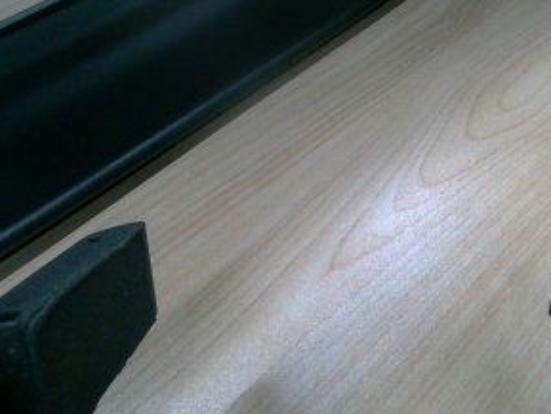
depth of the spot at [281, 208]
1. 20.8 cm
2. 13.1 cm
1
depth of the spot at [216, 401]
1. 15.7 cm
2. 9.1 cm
1
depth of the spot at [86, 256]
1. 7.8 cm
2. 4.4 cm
1
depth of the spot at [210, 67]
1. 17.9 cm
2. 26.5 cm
2
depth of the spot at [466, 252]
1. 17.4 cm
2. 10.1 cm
1
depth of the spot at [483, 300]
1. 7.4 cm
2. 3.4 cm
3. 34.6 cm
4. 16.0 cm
4
